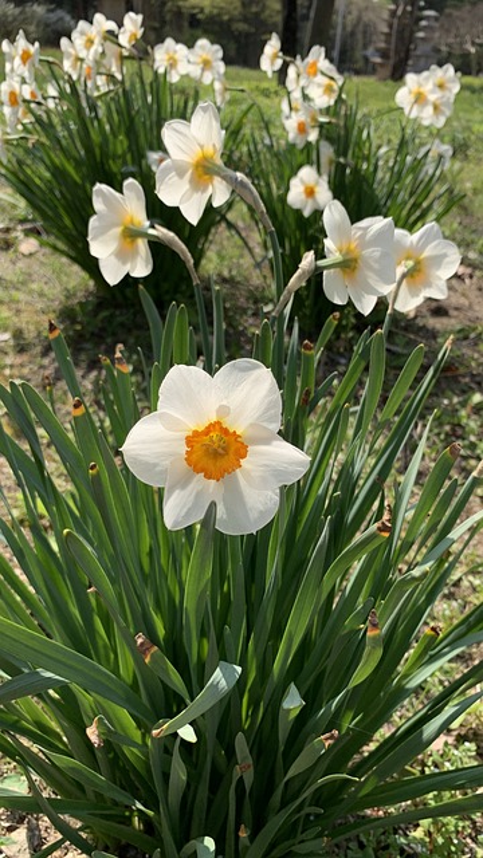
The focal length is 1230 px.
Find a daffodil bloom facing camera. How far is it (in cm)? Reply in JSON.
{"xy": [216, 447], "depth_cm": 52.0}
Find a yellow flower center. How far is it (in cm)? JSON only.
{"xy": [215, 451], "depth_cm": 52.1}
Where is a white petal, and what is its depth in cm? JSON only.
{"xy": [152, 449], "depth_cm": 52.3}
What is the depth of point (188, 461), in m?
0.520
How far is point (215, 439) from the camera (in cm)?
52.3
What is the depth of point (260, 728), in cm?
63.6
